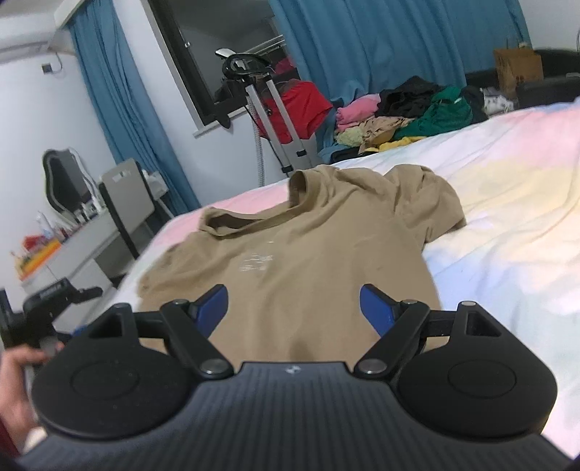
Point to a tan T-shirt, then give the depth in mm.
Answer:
(301,250), 351 mm

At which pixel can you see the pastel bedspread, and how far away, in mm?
[508,203], 268 mm

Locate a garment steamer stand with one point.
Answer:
(268, 101)

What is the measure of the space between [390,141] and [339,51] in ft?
2.03

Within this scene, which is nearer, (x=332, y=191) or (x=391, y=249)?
(x=391, y=249)

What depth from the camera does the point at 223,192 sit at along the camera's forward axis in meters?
1.83

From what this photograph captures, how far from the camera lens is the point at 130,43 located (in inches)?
52.00

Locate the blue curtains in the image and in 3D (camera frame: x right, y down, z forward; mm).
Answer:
(381, 40), at (477, -1021, 1170)

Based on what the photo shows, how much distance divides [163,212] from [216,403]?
1.75m

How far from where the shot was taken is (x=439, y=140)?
1.532 ft

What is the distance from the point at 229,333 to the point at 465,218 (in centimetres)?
31.0

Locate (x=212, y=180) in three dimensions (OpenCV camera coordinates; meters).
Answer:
(-0.571, -0.314, 1.807)

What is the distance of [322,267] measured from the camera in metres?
0.30

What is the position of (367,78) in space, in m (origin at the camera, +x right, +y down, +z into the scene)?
(0.395, -0.802, 1.272)

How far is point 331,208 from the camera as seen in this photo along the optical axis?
0.40m

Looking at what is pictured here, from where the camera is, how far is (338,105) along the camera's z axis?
1.31m

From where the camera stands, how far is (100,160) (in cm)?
154.4

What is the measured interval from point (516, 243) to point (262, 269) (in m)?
0.31

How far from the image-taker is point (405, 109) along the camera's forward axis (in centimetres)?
105.4

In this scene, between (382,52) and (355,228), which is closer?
(355,228)

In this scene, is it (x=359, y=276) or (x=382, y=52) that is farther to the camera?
(x=382, y=52)
